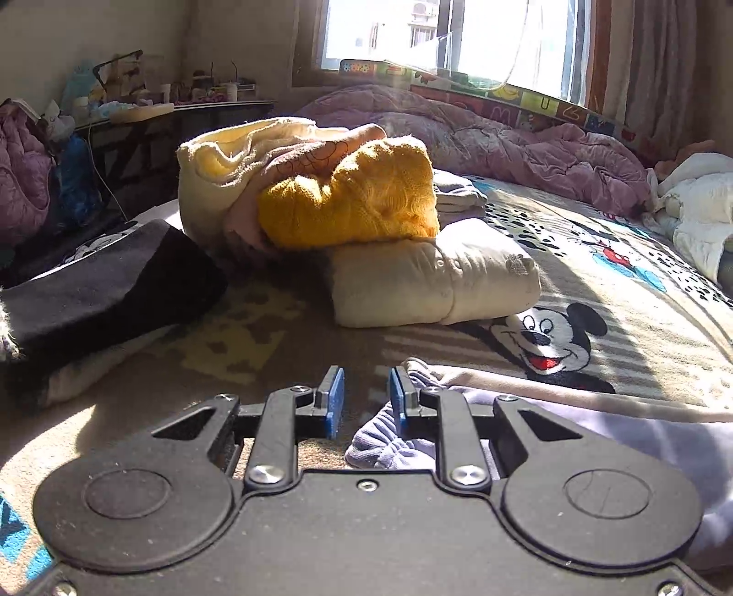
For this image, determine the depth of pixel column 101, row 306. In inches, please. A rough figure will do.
It's about 8 inches away.
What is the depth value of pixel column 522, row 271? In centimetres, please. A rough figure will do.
It's 30 centimetres away.
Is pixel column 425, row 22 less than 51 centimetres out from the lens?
No
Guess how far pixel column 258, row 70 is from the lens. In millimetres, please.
Maybe 1391 millimetres.
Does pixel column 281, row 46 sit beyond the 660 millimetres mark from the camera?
Yes
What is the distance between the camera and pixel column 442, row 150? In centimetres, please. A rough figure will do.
About 113 centimetres.
